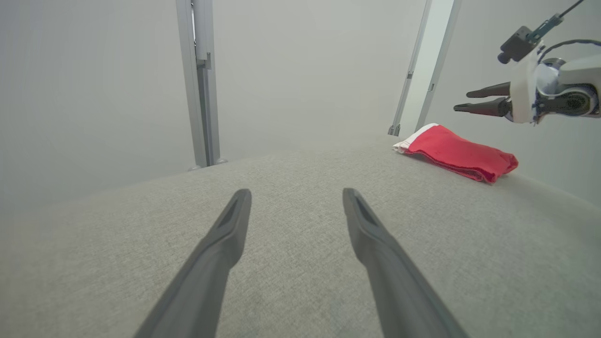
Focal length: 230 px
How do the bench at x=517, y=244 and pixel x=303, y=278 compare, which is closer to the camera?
pixel x=303, y=278
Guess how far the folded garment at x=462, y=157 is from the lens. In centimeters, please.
35.2
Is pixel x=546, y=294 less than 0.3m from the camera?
yes
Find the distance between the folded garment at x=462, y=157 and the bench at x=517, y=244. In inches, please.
7.1
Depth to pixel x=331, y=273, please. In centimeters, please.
15.8
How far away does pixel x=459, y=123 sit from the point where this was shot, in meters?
0.996
